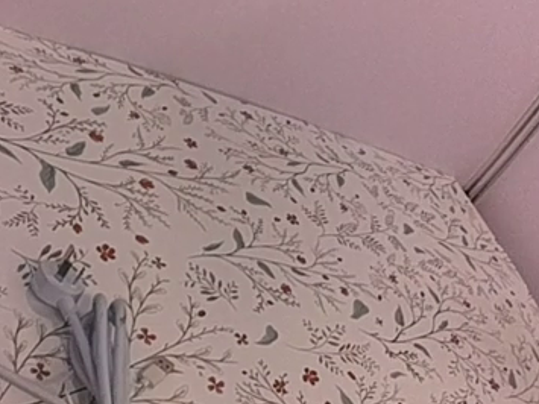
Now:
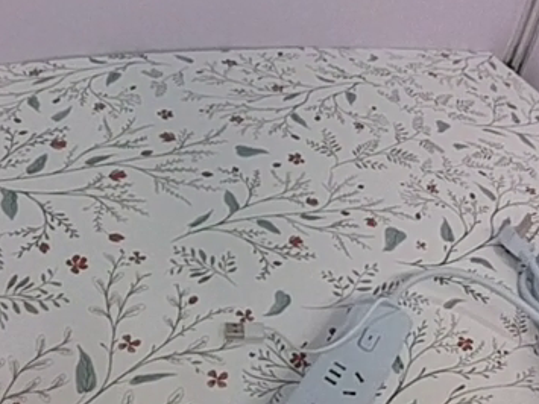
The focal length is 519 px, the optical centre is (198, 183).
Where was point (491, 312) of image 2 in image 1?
[423, 390]
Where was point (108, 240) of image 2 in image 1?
[135, 240]
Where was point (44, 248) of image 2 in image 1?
[77, 229]
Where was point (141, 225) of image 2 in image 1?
[164, 235]
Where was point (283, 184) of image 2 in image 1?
[280, 237]
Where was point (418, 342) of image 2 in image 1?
[368, 397]
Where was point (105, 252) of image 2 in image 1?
[131, 250]
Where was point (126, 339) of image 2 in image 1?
[144, 331]
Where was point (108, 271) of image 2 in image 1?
[133, 267]
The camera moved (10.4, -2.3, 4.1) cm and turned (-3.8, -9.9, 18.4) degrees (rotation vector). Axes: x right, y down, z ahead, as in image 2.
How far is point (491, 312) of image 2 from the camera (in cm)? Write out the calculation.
In image 1: (423, 390)
Lens distortion: too large to triangulate
Estimated depth ≈ 37.1 cm
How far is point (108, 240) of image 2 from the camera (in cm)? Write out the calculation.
In image 1: (135, 240)
Lens distortion: small
Corrected for the turn = (135, 240) rotated by (3.8, 9.9, -18.4) degrees = (239, 208)
Disparity in x = 239 - 108 = 131 px
Pixels from centre = 239 - 198 = 41 px
Depth = (focal length · move right - pixels from centre · move ahead) / disparity = (519 · 10.4 - 41 · 4.1) / 131 = (5397.6 - 168.1) / 131 = 5229.5 / 131 = 39.9 cm
